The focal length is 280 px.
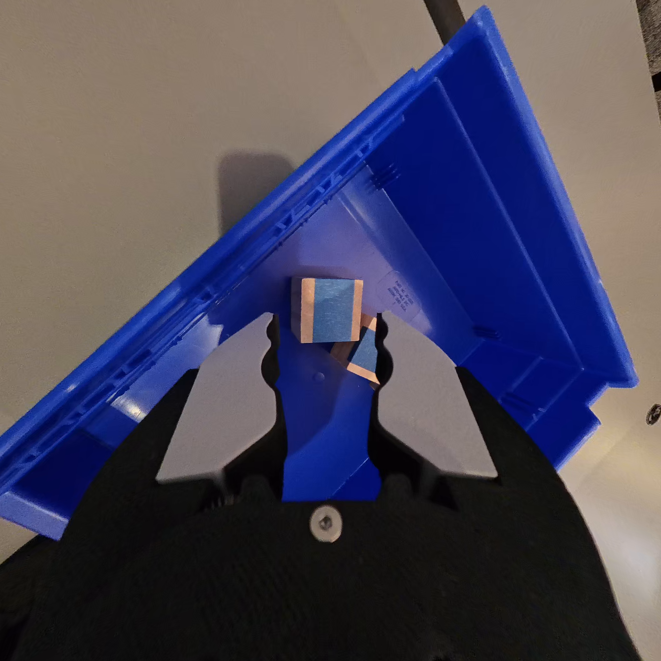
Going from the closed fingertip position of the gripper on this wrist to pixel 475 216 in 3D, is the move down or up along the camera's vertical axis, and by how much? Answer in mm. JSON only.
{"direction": "up", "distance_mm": 60}

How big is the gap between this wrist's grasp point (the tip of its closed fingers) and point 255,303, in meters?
0.071

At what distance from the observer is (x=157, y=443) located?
6.9 centimetres

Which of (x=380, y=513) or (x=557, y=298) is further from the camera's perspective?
(x=557, y=298)

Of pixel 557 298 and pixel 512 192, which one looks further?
pixel 557 298

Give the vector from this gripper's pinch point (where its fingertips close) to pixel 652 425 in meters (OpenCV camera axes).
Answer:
(0.503, 0.155, 0.287)

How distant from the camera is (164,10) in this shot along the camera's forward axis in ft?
0.488

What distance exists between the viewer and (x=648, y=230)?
29.2 centimetres

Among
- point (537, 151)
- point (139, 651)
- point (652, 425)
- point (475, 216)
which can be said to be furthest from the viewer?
point (652, 425)

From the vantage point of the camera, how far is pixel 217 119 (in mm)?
166

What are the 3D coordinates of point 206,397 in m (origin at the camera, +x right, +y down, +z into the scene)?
(-0.037, 0.020, 0.082)

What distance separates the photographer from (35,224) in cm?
15.3

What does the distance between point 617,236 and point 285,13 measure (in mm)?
350

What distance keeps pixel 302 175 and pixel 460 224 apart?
124 mm

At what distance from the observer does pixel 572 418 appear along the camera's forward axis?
0.575 ft

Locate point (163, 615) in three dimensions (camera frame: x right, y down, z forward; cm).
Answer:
(-2.4, 4.1, 4.0)

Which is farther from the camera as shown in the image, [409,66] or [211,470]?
[409,66]

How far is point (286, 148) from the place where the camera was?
0.589ft

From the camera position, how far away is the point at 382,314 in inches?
4.89

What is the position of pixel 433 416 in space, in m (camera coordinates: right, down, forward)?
(0.028, 0.024, 0.076)

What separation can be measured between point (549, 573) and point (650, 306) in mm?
436

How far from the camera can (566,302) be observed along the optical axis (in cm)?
16.0

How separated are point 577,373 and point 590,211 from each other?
178 millimetres

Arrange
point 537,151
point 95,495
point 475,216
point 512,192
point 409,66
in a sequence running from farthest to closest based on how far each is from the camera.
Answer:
point 409,66 → point 475,216 → point 512,192 → point 537,151 → point 95,495

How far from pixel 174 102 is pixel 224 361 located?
0.162m

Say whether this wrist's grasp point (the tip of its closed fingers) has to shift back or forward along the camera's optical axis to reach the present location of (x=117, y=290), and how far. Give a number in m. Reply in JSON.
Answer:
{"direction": "forward", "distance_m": 0.025}

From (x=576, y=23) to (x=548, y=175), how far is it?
0.734 feet
